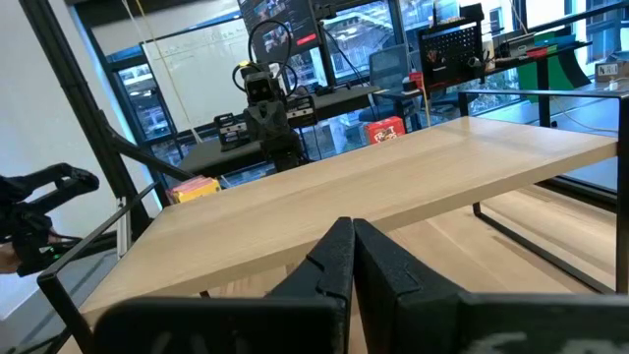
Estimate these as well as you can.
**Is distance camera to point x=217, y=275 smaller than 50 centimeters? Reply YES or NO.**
YES

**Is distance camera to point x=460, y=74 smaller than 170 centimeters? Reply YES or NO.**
NO

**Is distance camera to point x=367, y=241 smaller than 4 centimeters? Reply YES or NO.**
NO

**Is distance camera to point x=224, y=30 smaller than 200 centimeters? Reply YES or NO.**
NO

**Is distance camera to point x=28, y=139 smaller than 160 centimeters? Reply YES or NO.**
NO

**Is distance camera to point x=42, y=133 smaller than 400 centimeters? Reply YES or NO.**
YES

